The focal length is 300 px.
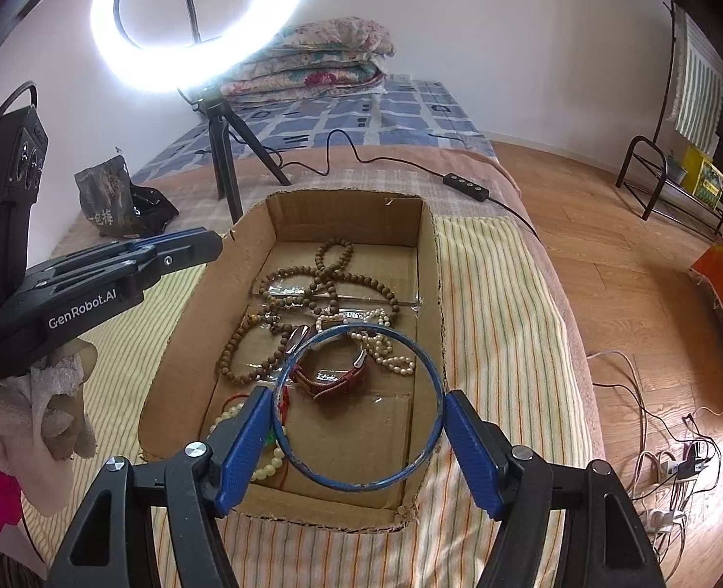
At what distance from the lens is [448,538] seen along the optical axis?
138 mm

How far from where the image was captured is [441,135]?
58.9cm

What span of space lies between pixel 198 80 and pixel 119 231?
294 millimetres

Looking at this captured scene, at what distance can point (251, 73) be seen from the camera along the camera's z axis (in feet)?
2.714

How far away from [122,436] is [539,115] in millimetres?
1926

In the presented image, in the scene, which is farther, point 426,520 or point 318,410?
point 318,410

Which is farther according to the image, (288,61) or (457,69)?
(457,69)

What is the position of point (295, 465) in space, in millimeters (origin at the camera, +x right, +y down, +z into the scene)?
(-25, 65, 98)

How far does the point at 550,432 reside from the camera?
0.172m

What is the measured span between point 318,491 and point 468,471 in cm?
12.2

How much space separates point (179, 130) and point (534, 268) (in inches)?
47.66

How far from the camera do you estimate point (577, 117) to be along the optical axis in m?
1.116

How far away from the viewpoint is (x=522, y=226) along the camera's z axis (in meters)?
0.340

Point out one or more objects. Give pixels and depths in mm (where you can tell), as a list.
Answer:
- thin blue rigid bangle (429, 363)
- yellow striped cloth (489, 315): 243 mm

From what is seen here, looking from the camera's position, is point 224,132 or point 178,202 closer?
point 224,132

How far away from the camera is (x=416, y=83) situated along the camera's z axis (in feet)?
3.674

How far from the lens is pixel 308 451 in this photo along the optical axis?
0.176 metres

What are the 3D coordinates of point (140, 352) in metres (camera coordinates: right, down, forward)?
(-0.227, 0.056, 0.240)
